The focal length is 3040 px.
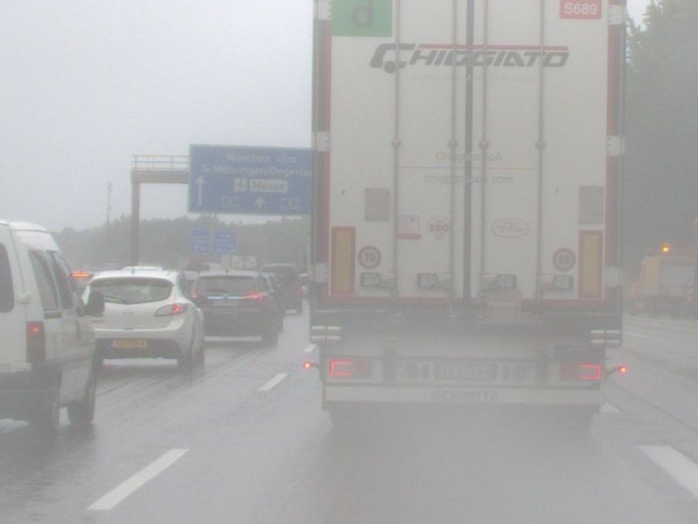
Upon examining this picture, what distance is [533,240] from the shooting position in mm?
24886

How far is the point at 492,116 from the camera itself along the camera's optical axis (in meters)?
24.9

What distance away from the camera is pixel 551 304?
2489 cm

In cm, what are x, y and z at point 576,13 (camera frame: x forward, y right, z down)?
(2486, 186, -202)

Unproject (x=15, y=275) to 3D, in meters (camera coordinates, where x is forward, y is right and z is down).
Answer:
(25.07, -2.73, 0.11)

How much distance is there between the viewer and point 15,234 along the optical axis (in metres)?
25.1

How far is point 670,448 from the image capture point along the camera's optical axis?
24776 millimetres

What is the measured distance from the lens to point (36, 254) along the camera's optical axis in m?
25.1

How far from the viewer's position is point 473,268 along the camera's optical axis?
81.8ft

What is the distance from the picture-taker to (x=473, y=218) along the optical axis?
2491 cm

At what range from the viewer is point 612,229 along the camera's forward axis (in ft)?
81.8
